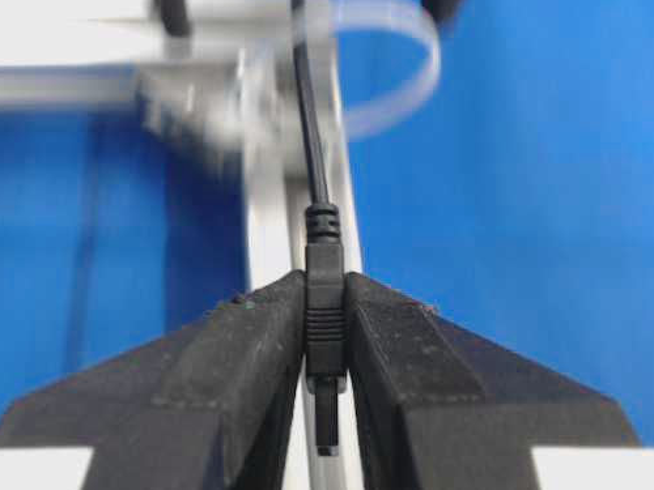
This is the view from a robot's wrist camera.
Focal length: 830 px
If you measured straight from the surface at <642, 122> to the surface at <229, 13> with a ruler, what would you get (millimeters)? about 148 mm
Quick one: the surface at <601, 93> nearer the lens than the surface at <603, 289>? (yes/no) no
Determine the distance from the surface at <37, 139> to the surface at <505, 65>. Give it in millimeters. about 162 mm
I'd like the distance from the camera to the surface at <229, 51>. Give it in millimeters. about 249 mm
